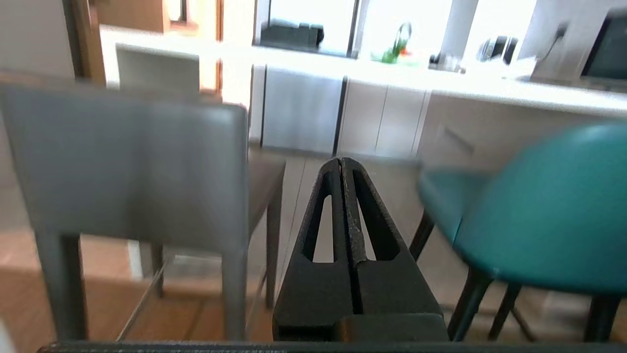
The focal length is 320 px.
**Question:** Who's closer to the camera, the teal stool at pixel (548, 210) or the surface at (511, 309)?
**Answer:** The teal stool at pixel (548, 210) is the nearer one.

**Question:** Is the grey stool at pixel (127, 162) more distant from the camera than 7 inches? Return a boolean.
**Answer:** True

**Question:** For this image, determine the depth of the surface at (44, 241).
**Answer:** It's 20.9 inches away.

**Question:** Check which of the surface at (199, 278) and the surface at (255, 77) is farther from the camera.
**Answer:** Farther: the surface at (255, 77)

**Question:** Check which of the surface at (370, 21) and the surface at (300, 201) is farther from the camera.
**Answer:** My answer is the surface at (370, 21).

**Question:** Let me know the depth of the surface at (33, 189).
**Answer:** 19.2 inches, roughly.

